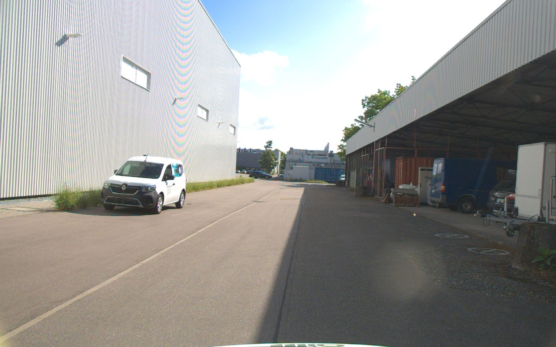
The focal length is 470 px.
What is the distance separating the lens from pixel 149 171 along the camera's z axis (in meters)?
17.0

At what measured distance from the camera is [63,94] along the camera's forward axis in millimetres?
17950

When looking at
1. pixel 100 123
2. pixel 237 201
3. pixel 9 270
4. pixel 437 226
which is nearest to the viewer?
pixel 9 270

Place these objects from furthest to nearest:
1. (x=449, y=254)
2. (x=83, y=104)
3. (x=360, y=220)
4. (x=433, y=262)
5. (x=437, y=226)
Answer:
1. (x=83, y=104)
2. (x=360, y=220)
3. (x=437, y=226)
4. (x=449, y=254)
5. (x=433, y=262)

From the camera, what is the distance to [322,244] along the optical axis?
399 inches

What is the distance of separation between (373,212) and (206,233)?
9264mm

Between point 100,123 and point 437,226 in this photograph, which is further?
point 100,123

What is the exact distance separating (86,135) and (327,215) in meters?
10.9

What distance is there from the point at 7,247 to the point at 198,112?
3183 centimetres

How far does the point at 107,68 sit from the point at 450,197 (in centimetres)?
1649

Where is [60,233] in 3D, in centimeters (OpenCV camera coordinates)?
(-490, 132, 1034)

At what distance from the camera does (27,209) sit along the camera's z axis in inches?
554

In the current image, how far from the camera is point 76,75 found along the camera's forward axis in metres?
19.0

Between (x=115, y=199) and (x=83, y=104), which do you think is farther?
(x=83, y=104)

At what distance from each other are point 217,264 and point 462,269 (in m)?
4.04

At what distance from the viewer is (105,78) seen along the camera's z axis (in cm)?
2165

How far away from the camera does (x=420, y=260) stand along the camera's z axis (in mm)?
8613

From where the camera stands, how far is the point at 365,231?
41.7 ft

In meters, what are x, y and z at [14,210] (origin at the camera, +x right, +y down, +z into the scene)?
(-7.58, 1.09, 13.25)

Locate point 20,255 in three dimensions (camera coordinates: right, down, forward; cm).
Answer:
(-437, 135, 778)

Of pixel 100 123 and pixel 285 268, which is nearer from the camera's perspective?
pixel 285 268

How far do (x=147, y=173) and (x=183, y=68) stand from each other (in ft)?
62.9

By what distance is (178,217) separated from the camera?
1481 centimetres
